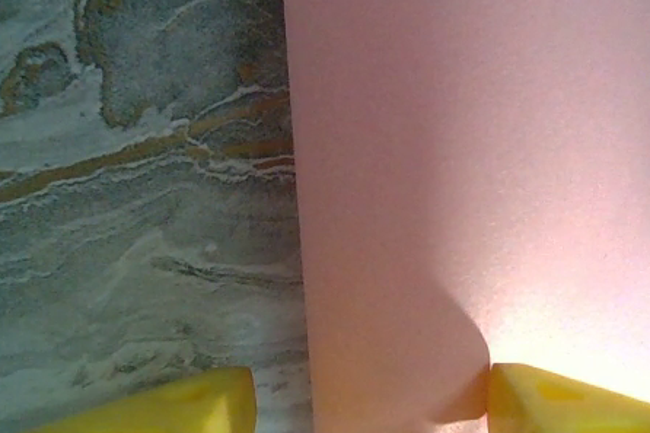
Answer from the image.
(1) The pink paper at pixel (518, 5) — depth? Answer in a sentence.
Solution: That's 80 mm.
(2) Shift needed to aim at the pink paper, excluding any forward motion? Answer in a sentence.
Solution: Move 20 mm right and 60 mm up to align with the pink paper.
